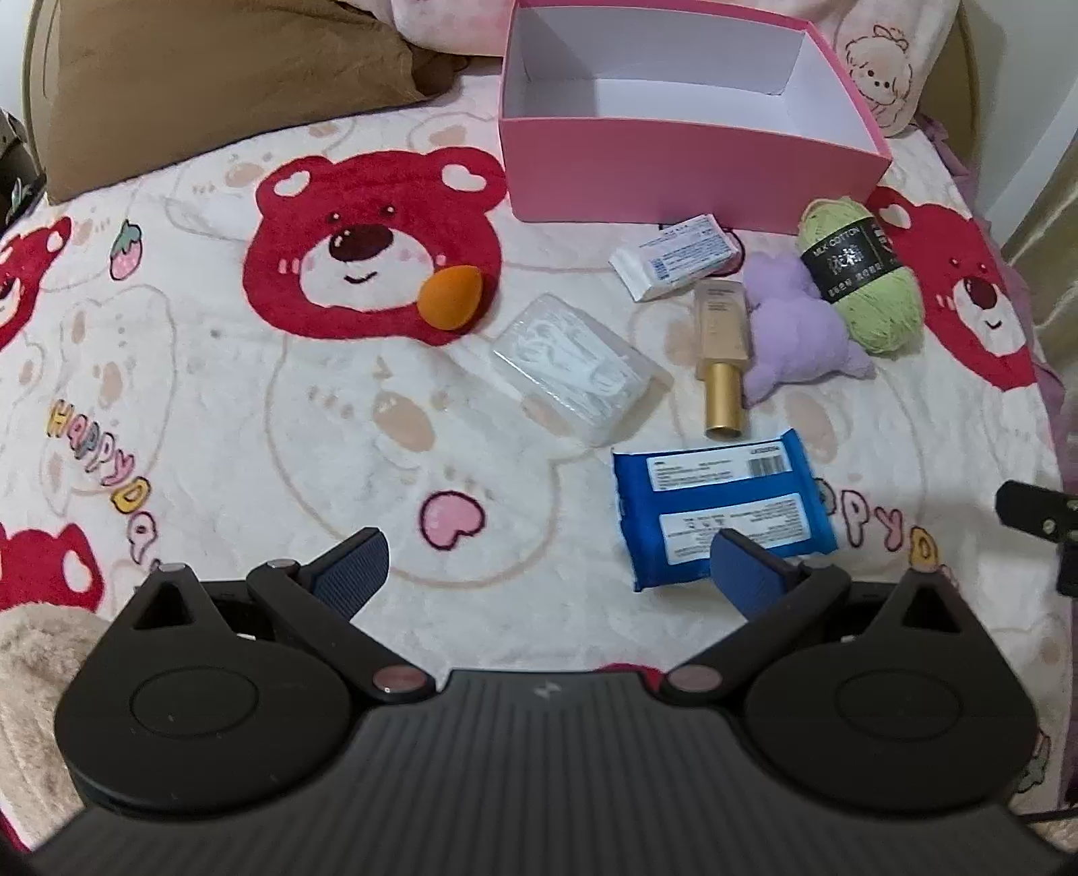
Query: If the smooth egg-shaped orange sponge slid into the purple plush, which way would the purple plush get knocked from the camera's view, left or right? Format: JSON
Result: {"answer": "right"}
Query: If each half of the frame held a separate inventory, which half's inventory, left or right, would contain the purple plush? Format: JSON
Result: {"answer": "right"}
